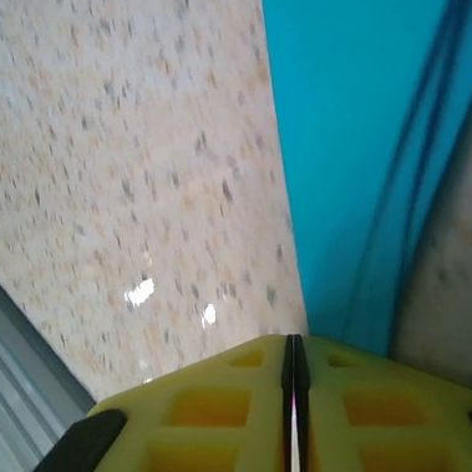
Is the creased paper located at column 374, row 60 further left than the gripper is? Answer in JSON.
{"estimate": false}

